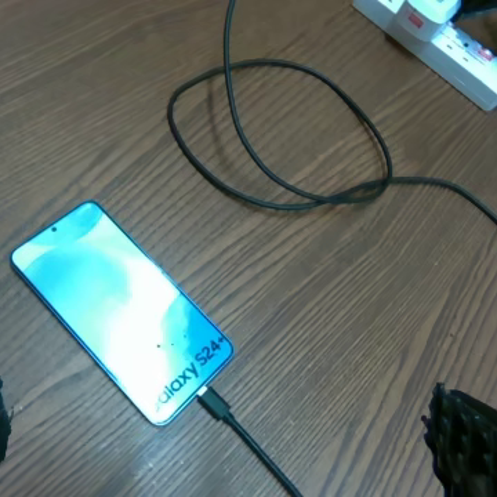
What distance is there between the white socket strip at (456,55) and the phone at (118,303)?
~45.1 centimeters

What is the true length of the phone, not its size in pixels?
~15.6 centimeters

Measured side to side, is the phone larger than 10 centimeters?
no

The phone and the white socket strip: which is further from the camera?
the white socket strip

